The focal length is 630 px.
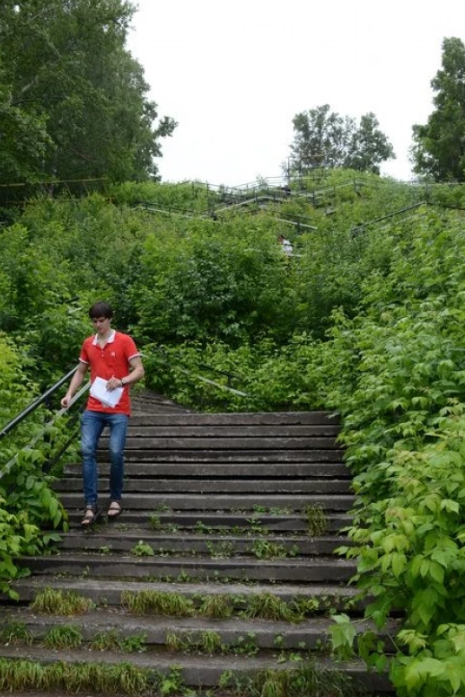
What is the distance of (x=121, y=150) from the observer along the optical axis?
31900 millimetres

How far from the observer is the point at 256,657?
12.3ft

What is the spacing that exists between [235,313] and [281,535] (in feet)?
26.3

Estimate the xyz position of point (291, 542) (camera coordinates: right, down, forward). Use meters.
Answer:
(0.45, 1.50, 4.86)

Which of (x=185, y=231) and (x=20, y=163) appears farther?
(x=20, y=163)

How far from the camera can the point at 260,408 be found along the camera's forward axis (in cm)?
919

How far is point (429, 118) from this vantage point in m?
39.1

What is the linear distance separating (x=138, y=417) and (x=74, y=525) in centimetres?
245

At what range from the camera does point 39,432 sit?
17.0 ft

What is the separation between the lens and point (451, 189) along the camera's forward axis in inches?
1030

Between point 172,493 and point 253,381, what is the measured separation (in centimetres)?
426

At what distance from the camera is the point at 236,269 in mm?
13451

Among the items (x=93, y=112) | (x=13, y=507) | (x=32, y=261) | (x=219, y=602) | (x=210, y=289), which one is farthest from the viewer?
(x=93, y=112)

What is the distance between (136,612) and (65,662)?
600 millimetres

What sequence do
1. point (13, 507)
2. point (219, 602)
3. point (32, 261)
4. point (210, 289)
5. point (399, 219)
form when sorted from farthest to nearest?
1. point (399, 219)
2. point (210, 289)
3. point (32, 261)
4. point (13, 507)
5. point (219, 602)

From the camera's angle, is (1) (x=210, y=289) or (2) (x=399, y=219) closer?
(1) (x=210, y=289)

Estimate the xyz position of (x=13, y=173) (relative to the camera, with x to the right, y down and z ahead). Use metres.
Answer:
(-8.46, -6.73, 24.04)

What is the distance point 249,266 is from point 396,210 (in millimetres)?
6594

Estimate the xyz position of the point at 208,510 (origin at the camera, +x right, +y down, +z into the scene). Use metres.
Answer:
(-0.21, 1.42, 5.49)

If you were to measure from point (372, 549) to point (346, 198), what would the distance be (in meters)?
25.9

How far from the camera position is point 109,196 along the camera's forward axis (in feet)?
92.5

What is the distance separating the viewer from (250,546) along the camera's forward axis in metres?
4.85

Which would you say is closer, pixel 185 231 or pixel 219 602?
pixel 219 602
